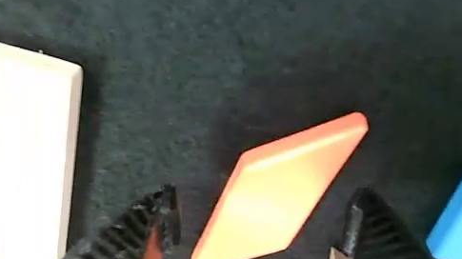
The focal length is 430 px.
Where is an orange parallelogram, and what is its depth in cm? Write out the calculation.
Position in the image: (280, 177)
Edges: (236, 165), (308, 214)
Size in pixels = √((308 − 236)² + (214 − 165)²) = 87 px
Physical size ≈ 2.7 cm
Depth = focal length × physical size / size in pixels = 430 × 2.7 / 87 = 13.3 cm
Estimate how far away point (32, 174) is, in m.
0.135
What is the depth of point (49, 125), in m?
0.123
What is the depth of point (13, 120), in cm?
12.5
